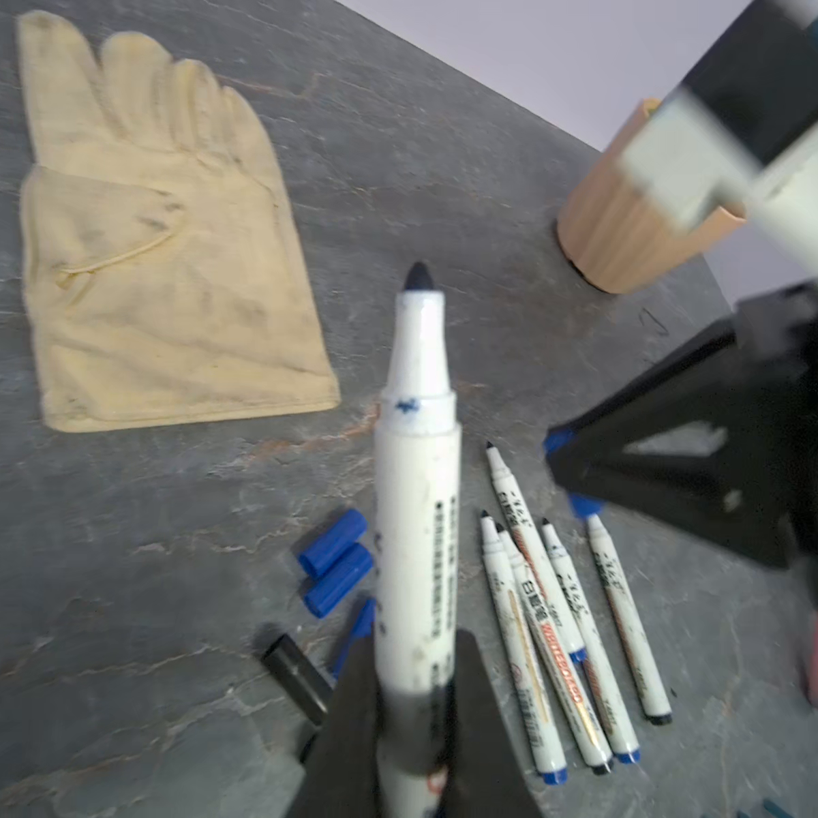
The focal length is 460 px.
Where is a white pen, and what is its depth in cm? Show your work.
Position in the image: (417, 430)
Edges: (374, 540), (457, 540)
Size in the image = 457 − 374 = 83 px
Physical size ≈ 1.2 cm
Distance = focal length × physical size ÷ size in the image = 460 × 1.2 ÷ 83 = 6.7 cm
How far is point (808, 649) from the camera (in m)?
0.390
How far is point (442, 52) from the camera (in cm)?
52.4
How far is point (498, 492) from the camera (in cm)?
28.7
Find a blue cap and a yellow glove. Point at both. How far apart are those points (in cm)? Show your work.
Blue cap: at (345, 532), depth ≈ 22.0 cm
Yellow glove: at (168, 288), depth ≈ 23.4 cm
Offset in the image plane ≈ 14.5 cm
Depth offset = 23.4 − 22.0 = 1.4 cm
Total distance = √(offset in the image plane² + depth offset²) = √(14.5² + 1.4²) = 14.6 cm
